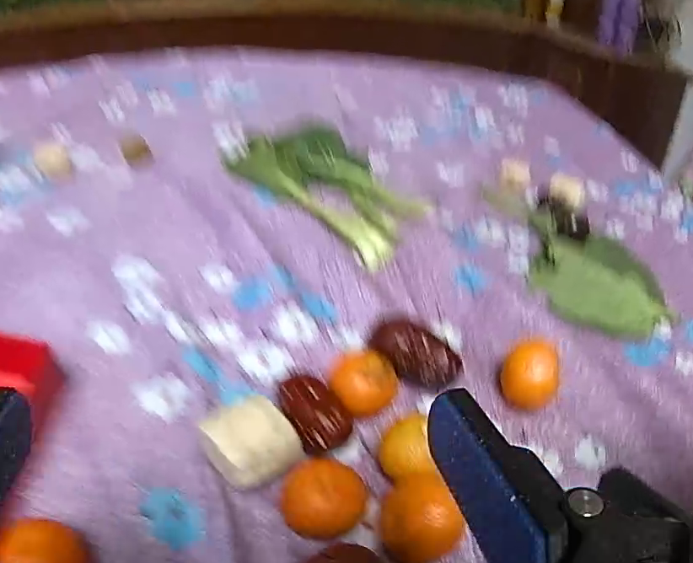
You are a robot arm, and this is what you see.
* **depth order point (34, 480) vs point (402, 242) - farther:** point (402, 242)
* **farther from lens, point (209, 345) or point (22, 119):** point (22, 119)
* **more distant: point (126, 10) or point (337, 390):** point (126, 10)
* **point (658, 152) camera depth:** 59.1 inches
